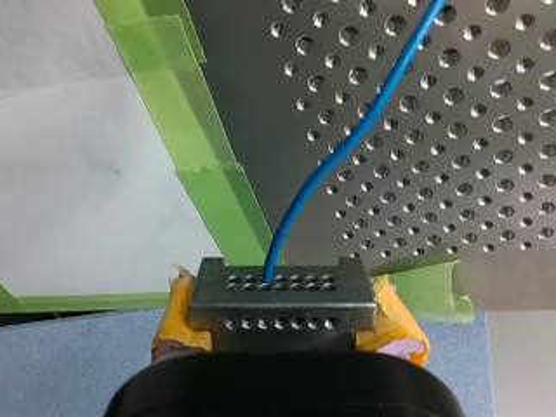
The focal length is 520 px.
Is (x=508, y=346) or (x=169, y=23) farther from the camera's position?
(x=508, y=346)

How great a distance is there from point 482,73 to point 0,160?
11.91 inches

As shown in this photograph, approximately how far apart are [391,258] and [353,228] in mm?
36

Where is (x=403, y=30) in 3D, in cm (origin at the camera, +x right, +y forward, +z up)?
(5.4, 23.0, 7.7)

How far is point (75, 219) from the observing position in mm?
384

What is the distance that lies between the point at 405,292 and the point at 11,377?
16.60 inches

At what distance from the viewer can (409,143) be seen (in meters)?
0.273

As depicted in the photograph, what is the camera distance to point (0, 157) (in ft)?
1.152

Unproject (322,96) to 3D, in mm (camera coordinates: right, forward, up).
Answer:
(22, 261, 56)

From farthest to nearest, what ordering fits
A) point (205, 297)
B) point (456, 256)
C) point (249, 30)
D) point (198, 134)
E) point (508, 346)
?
point (508, 346) > point (456, 256) > point (198, 134) > point (249, 30) > point (205, 297)

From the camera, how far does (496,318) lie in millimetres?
470

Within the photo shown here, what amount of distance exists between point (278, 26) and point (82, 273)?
0.968 feet

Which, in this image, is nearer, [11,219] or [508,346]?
[11,219]

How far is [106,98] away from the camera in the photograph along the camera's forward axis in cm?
29.1

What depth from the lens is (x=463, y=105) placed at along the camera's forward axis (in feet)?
0.823

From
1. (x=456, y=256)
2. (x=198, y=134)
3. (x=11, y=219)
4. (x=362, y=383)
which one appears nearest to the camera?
(x=362, y=383)

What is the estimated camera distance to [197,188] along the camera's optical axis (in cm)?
32.9

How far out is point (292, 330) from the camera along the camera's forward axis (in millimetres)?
119

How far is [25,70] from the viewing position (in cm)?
29.0

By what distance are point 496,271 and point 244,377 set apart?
0.944 feet

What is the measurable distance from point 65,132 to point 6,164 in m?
0.068

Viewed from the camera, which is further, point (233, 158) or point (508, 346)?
point (508, 346)

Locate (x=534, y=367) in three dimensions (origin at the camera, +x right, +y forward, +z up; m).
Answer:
(0.255, 0.522, -0.158)
